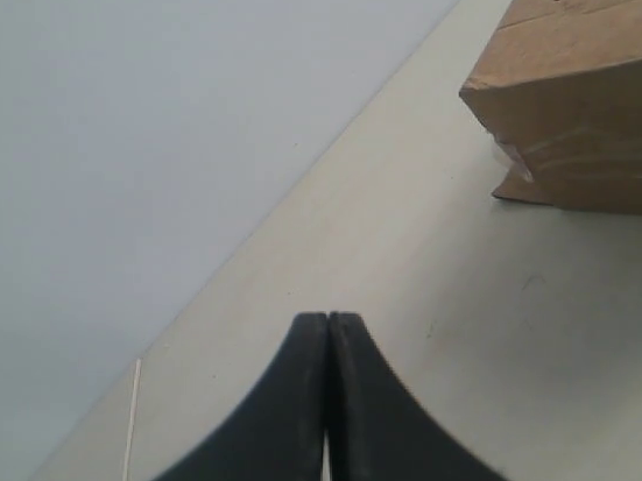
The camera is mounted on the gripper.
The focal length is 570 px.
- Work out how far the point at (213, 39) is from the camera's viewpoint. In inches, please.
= 23.0
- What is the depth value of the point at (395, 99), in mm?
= 611
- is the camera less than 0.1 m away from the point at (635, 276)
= Nope.
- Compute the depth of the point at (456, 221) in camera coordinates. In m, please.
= 0.415
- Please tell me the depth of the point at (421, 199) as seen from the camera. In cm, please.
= 46.7
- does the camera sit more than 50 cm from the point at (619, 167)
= Nope.
